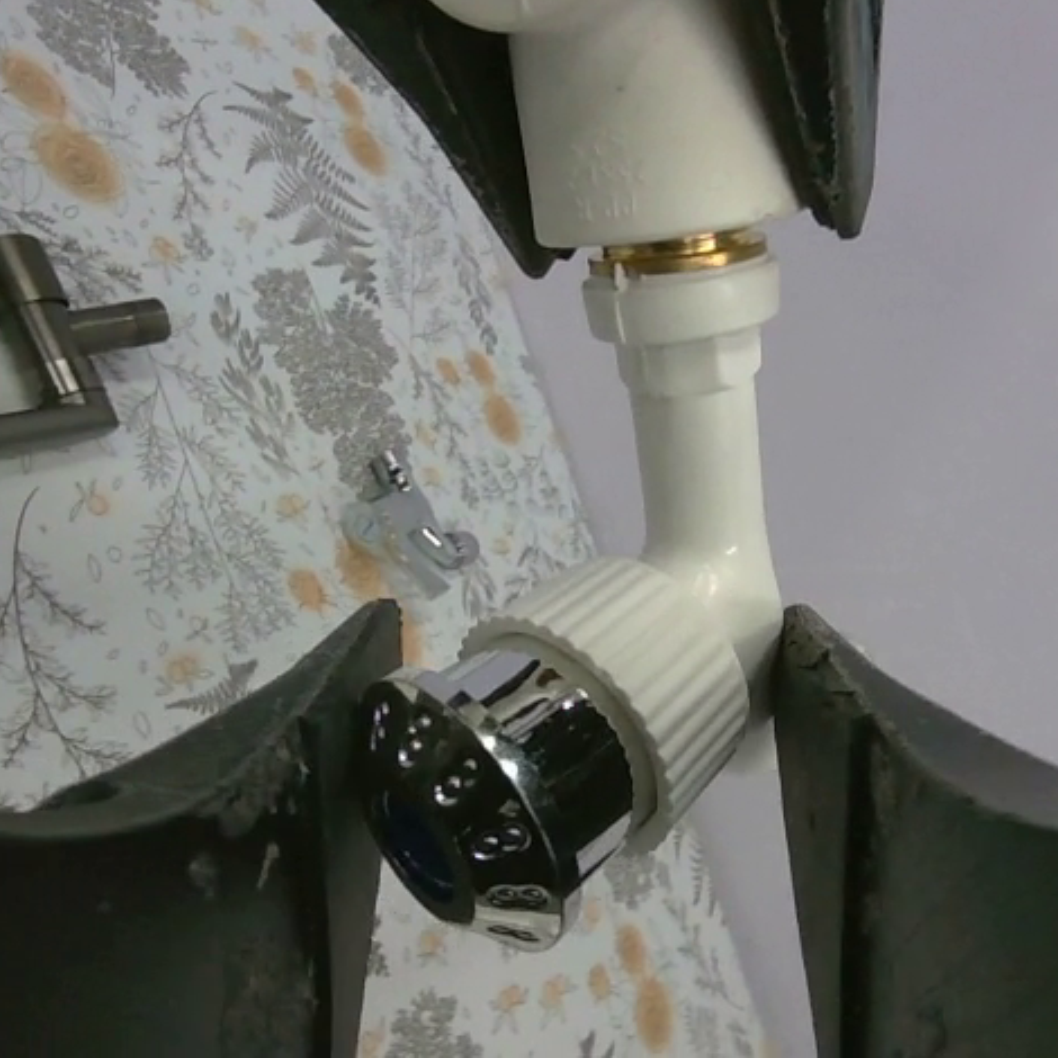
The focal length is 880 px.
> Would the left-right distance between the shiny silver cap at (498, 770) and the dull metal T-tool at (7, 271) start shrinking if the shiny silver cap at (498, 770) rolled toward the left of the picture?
yes
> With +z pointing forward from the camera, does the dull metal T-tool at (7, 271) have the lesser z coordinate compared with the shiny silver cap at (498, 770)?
no
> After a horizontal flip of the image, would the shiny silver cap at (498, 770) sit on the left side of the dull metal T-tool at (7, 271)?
yes
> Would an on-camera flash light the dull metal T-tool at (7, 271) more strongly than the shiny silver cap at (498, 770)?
no
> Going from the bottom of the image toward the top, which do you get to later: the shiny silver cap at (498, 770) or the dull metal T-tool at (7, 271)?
the dull metal T-tool
